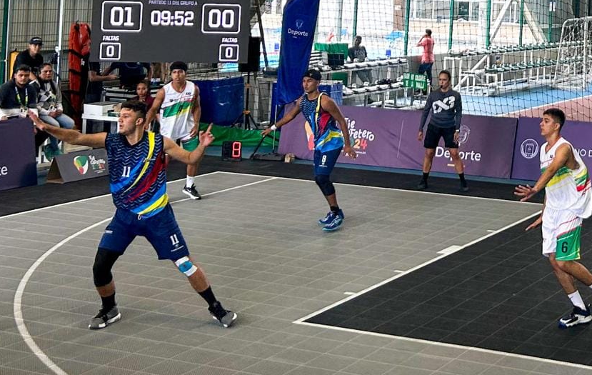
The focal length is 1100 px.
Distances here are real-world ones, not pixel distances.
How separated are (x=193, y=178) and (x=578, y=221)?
900cm

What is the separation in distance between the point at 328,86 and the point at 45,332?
47.2ft

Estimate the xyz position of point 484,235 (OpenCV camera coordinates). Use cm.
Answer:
(255, 65, 1501)

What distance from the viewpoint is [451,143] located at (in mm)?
18241

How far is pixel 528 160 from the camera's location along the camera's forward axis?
64.0 feet

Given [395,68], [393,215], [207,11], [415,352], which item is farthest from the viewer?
[395,68]

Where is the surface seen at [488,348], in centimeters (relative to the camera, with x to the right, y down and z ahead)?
(171, 143, 988)

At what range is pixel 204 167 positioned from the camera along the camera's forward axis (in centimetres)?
1995

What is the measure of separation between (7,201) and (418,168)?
7743 mm

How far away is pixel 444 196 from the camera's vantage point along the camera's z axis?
18.0 meters

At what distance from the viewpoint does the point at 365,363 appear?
9342 mm

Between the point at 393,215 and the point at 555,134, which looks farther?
the point at 393,215

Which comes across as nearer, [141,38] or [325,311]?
[325,311]

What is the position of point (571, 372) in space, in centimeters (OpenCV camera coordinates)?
(229, 154, 927)

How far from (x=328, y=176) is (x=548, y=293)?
3.97m

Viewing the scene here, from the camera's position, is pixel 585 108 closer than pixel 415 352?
No

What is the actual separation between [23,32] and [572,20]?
23.3 m

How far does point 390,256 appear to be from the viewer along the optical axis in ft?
44.1

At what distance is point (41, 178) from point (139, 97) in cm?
222

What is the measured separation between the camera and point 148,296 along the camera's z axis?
11.3 metres

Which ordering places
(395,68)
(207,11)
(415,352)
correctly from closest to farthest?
(415,352)
(207,11)
(395,68)

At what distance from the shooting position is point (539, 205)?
57.0 ft

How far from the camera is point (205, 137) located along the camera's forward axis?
9.66 meters
